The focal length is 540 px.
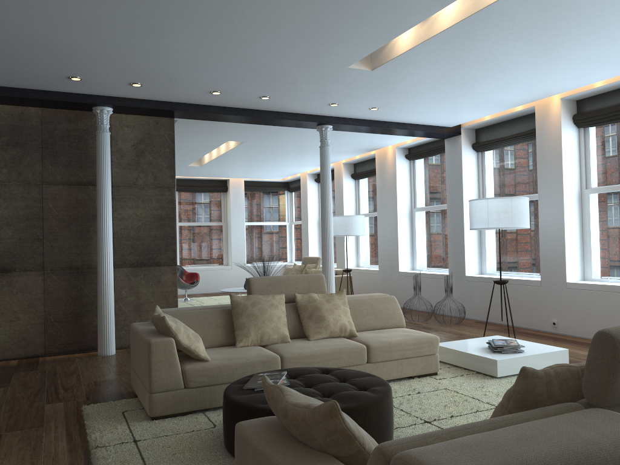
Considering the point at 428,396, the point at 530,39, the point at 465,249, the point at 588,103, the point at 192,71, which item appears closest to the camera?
the point at 428,396

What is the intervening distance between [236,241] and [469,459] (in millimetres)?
13191

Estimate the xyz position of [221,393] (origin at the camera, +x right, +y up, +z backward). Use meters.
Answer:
(-0.65, -1.20, -3.99)

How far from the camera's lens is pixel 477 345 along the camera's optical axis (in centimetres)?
535

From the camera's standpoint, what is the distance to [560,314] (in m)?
6.84

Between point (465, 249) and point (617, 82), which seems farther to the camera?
point (465, 249)

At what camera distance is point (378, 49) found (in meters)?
5.40

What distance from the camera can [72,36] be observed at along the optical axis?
443 centimetres

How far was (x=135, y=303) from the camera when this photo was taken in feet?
21.9

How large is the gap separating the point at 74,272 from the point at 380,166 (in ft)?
20.2

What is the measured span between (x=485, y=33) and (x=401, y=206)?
5632mm

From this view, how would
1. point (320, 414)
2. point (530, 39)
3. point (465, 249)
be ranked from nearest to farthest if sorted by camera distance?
point (320, 414), point (530, 39), point (465, 249)

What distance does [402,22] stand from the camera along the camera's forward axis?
430cm

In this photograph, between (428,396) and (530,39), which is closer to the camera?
(428,396)

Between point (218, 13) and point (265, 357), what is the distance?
2649 millimetres

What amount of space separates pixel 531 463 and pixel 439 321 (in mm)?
6675

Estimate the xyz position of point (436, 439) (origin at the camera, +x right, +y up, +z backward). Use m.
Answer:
(0.36, -0.59, -1.52)

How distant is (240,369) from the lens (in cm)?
404

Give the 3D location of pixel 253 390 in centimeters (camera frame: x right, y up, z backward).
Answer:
(-34, -96, -327)

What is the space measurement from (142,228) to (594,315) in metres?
5.60

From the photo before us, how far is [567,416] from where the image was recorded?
1633 millimetres

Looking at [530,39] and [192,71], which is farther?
[192,71]

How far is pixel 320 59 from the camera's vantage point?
16.8 ft
